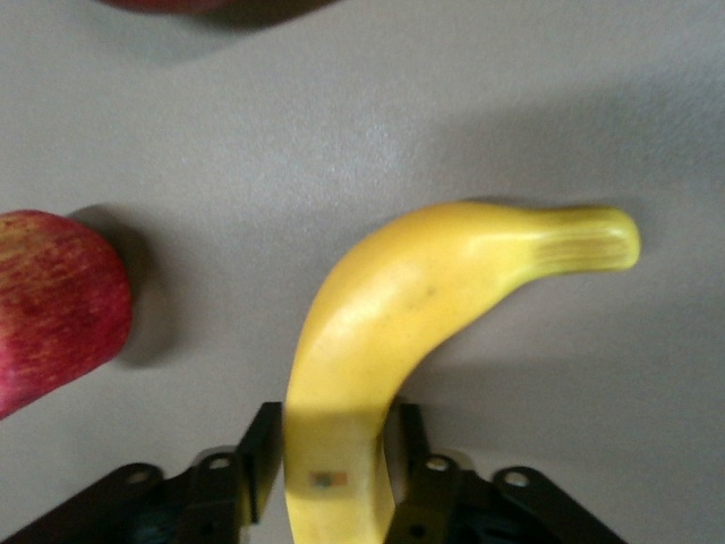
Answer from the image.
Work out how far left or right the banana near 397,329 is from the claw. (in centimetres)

right 1.9 centimetres

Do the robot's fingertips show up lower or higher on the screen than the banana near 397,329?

lower

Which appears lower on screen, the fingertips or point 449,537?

point 449,537

